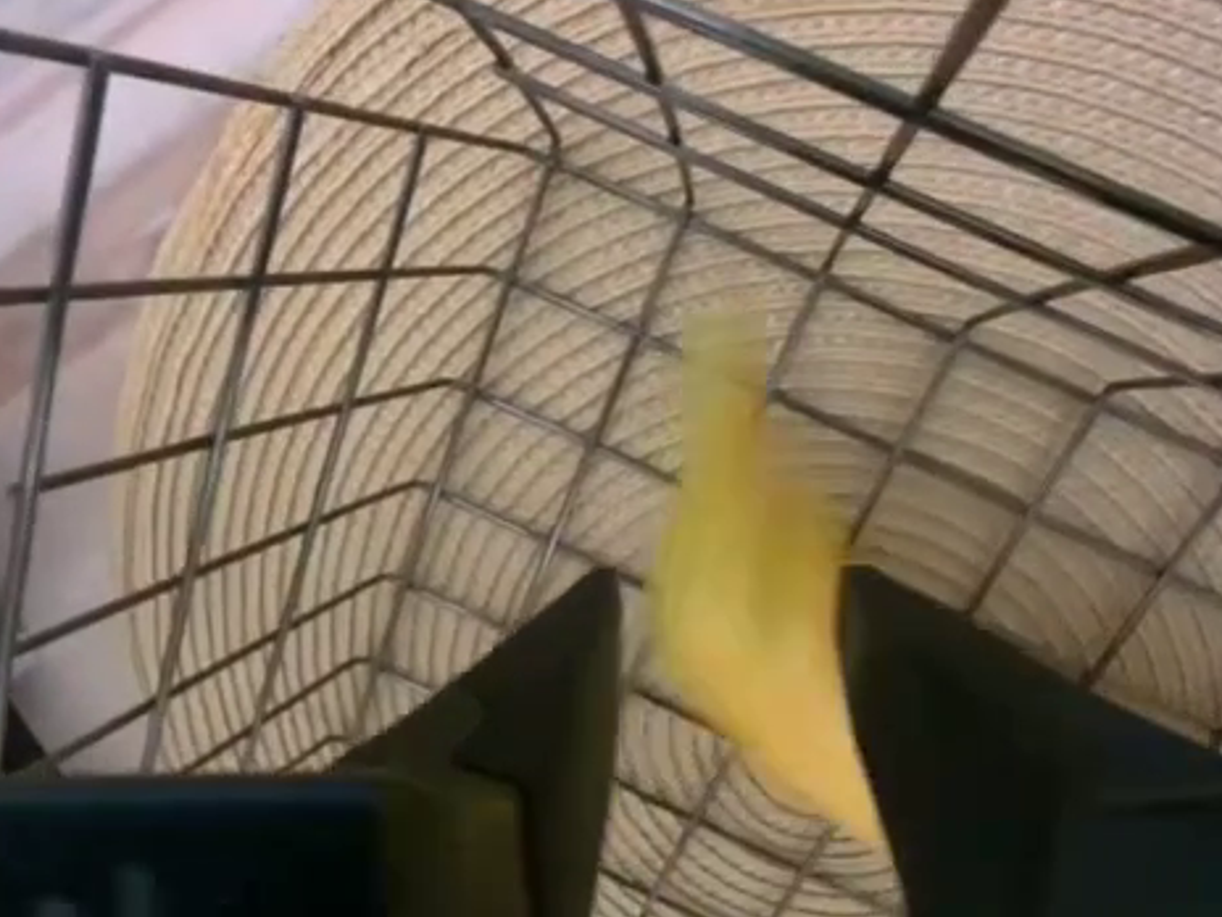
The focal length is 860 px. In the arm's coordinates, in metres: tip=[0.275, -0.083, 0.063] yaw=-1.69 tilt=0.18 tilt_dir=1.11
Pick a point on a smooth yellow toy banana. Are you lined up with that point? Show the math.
Smooth yellow toy banana: at (754, 538)
Going straight down, the gripper lands at: (755, 460)
Gap right in the image: about 0.001 m
Gap up in the image: about -0.012 m
Image right, in the arm's axes = (cos(yaw), sin(yaw)) = (cos(-1.69), sin(-1.69)) = (-0.119, -0.993)
Image up, in the arm's axes = (-sin(yaw), cos(yaw)) = (0.993, -0.119)
Move = gap right * image right + gap up * image up = 0.001 * (-0.119, -0.993) + (-0.012) * (0.993, -0.119) = (-0.012, 0.000) m
New position = tip + move = (0.275, -0.083) + (-0.012, 0.000) = (0.263, -0.083) m
Length of the move = sqrt((-0.012)^2 + 0.000^2) = 0.012 m
Lined up (within 0.02 m)? 0.012 < 0.02, so yes
